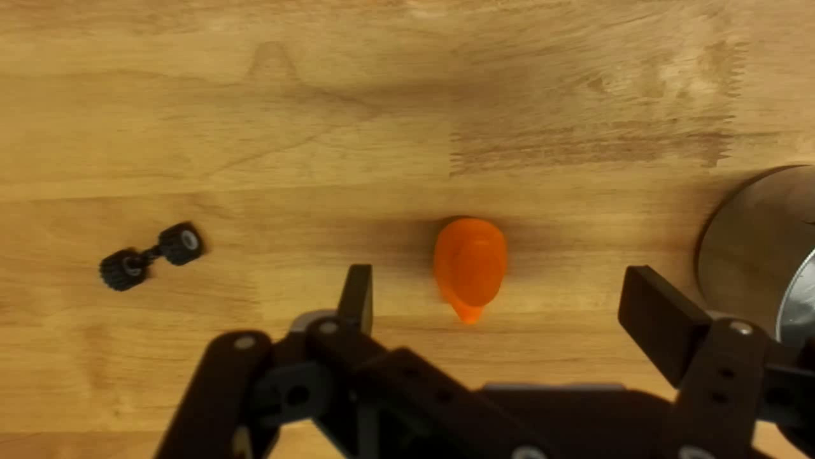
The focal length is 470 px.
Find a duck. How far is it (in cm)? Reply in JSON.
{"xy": [470, 261], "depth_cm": 22.5}
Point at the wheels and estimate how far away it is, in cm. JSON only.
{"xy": [151, 255], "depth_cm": 25.0}
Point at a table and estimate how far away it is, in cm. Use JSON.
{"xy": [382, 153], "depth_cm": 23.7}
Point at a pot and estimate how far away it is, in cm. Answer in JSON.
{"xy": [741, 249], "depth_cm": 21.2}
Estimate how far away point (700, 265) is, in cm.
24.2
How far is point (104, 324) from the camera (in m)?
0.277
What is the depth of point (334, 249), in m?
0.254
